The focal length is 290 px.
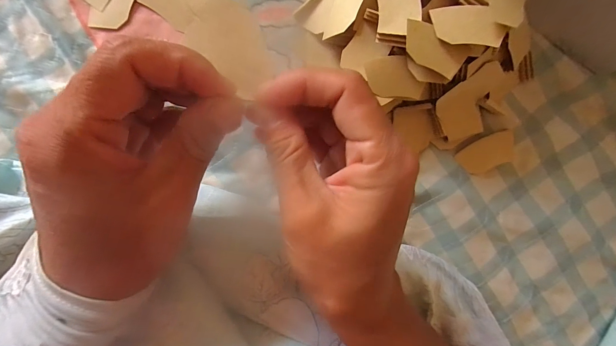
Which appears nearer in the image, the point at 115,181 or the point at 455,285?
the point at 115,181

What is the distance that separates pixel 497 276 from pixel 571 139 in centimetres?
13.1

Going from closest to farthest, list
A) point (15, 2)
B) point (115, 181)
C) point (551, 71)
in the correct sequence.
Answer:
point (115, 181), point (15, 2), point (551, 71)

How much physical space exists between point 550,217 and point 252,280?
0.822 ft

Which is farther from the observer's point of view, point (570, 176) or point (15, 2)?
point (570, 176)

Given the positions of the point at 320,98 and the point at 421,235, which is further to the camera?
the point at 421,235

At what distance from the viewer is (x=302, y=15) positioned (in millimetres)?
212

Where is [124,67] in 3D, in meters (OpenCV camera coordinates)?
(-0.065, -0.037, 0.103)

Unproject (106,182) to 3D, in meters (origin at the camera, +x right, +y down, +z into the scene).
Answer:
(-0.077, 0.004, 0.111)

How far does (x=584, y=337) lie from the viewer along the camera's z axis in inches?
10.16

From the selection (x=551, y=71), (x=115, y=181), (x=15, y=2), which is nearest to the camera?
(x=115, y=181)

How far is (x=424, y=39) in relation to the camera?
178 mm

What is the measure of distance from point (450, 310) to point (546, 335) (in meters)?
0.100

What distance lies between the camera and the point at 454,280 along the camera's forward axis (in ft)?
0.757

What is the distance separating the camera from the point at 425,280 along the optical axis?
0.222m

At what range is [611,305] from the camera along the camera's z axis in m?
0.262

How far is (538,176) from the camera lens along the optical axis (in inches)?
9.68

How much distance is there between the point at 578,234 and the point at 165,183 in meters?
0.318

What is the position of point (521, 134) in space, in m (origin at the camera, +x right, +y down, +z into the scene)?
(0.176, -0.031, 0.239)

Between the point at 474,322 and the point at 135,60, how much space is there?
0.927 ft

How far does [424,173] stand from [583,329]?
0.206 m

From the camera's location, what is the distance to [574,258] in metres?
0.249

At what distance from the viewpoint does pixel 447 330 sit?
23.8cm
